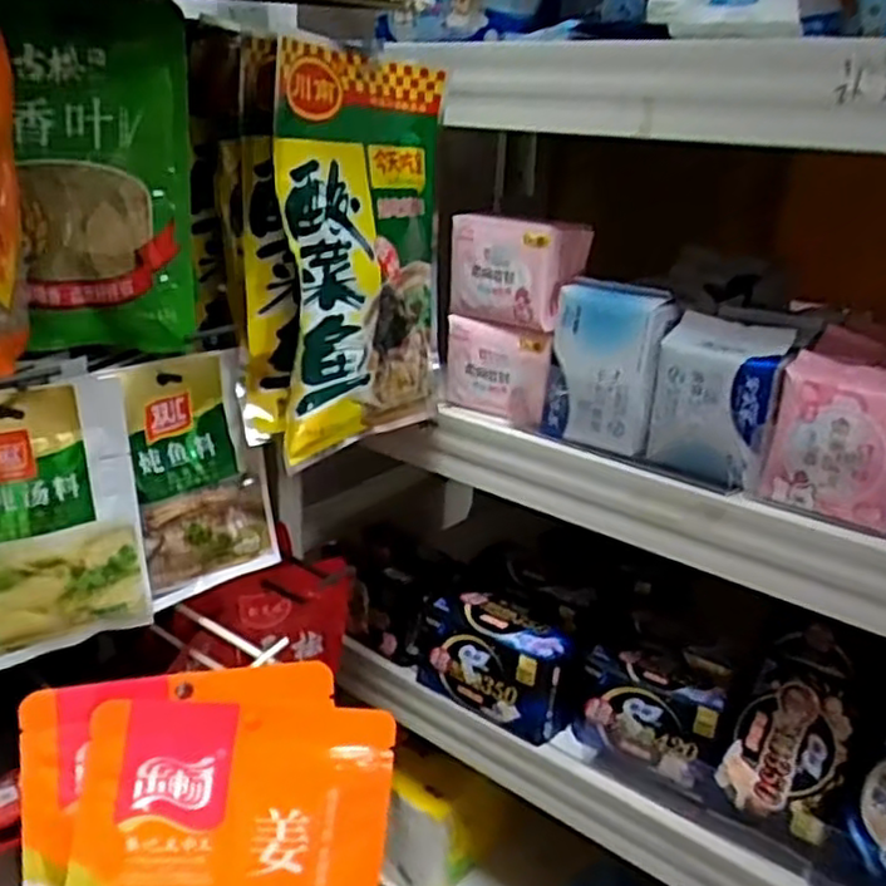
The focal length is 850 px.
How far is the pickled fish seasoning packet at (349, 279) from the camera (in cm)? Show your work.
Endpoints: (316, 43), (300, 465)
True size ≈ 30.1 cm
Apparent size = sqrt((316 - 300)^2 + (465 - 43)^2) = 422 px
Distance = focal length * true size / apparent size = 850 * 30.1 / 422 = 60.6 cm
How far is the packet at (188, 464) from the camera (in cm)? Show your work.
Endpoints: (165, 358), (216, 583)
True size ≈ 16.2 cm
Apparent size = sqrt((216 - 165)^2 + (583 - 358)^2) = 231 px
Distance = focal length * true size / apparent size = 850 * 16.2 / 231 = 59.6 cm
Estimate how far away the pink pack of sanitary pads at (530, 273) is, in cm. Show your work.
Endpoints: (450, 266), (586, 266)
True size ≈ 11.4 cm
Apparent size = 586 - 450 = 136 px
Distance = focal length * true size / apparent size = 850 * 11.4 / 136 = 71.2 cm
